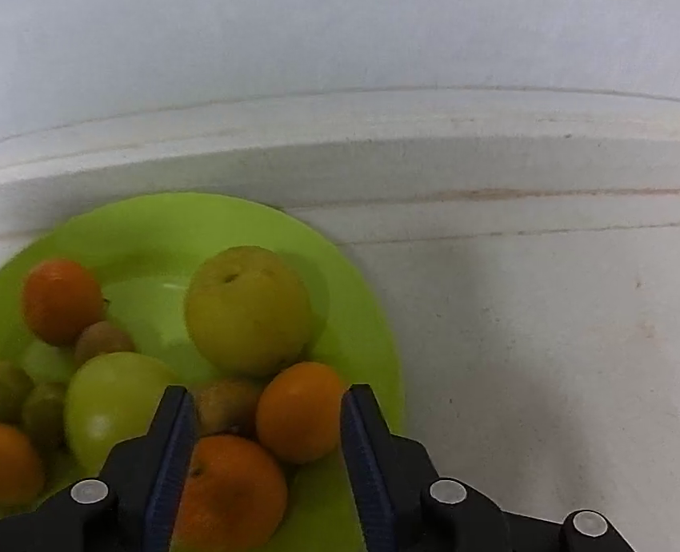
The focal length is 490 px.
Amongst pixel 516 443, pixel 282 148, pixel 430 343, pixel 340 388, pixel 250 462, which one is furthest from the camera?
pixel 282 148

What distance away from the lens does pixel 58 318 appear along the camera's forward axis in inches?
7.33

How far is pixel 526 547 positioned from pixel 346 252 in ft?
0.627

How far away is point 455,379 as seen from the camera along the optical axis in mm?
206

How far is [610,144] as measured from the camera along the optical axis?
25.0 cm

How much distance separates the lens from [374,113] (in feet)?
0.787

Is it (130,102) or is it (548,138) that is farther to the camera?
(548,138)

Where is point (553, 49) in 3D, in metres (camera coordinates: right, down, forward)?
(0.114, -0.114, 0.219)

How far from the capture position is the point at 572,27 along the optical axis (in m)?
0.208

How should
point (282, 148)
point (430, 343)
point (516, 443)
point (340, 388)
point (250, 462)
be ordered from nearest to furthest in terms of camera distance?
1. point (250, 462)
2. point (340, 388)
3. point (516, 443)
4. point (430, 343)
5. point (282, 148)

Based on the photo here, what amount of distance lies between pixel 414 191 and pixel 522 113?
7.5 centimetres

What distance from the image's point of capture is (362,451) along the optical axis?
0.316 ft

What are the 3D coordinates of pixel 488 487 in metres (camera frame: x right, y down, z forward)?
(0.061, 0.083, 0.176)

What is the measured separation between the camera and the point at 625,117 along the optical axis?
246 millimetres

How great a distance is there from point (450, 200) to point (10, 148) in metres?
0.254

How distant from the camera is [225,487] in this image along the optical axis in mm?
137

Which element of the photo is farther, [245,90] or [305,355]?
[245,90]

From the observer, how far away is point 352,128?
0.240 meters

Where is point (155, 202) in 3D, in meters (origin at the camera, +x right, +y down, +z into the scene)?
(-0.096, -0.039, 0.245)

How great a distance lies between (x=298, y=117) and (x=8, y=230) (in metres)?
0.194

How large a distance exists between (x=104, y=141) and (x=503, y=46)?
0.213m

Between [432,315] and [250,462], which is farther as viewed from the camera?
[432,315]

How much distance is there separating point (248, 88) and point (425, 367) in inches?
6.09
